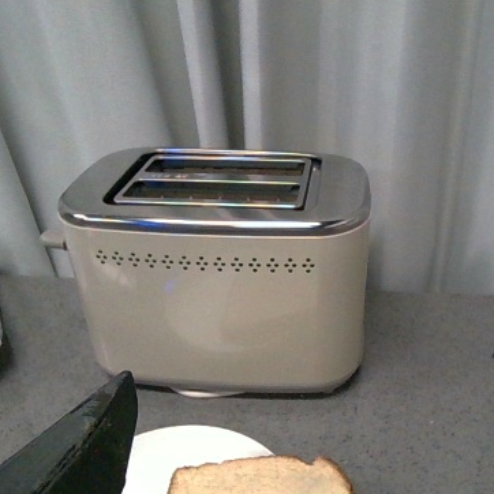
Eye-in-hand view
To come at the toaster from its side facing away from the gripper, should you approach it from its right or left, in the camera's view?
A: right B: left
B
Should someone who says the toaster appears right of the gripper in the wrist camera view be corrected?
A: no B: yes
B
